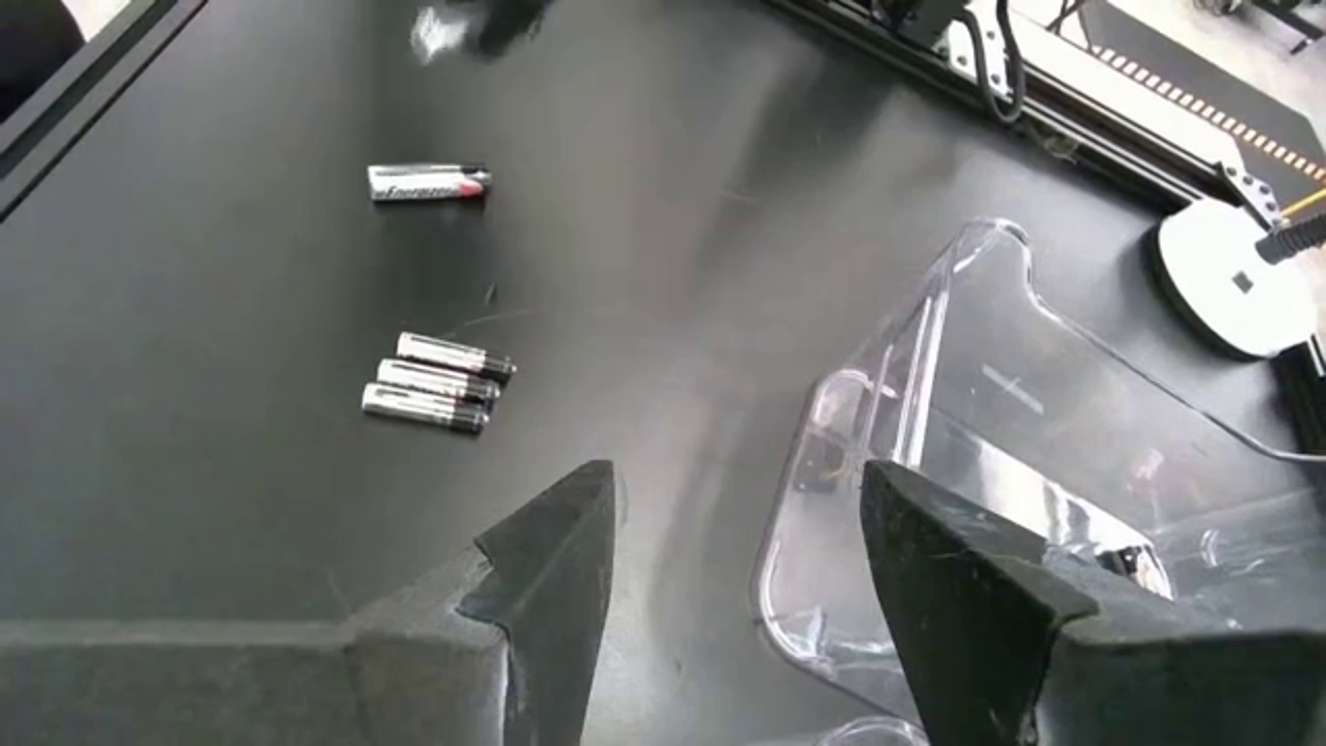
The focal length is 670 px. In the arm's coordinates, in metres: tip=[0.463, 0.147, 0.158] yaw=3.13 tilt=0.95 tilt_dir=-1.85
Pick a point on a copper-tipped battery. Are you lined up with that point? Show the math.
Copper-tipped battery: at (402, 374)
Where the gripper would land, going straight down: (543, 640)
Gap right in the image ~ -0.065 m
Gap up in the image ~ 0.090 m
Image right, in the arm's axes = (cos(yaw), sin(yaw)) = (cos(3.13), sin(3.13)) = (-1.000, 0.012)
Image up, in the arm's axes = (-sin(yaw), cos(yaw)) = (-0.012, -1.000)
Move = gap right * image right + gap up * image up = -0.065 * (-1.000, 0.012) + 0.090 * (-0.012, -1.000) = (0.064, -0.091) m
New position = tip + move = (0.463, 0.147) + (0.064, -0.091) = (0.527, 0.056) m
Length of the move = sqrt(0.064**2 + (-0.091)**2) = 0.111 m
Lined up (within 0.02 m)? 0.111 >= 0.02, so no
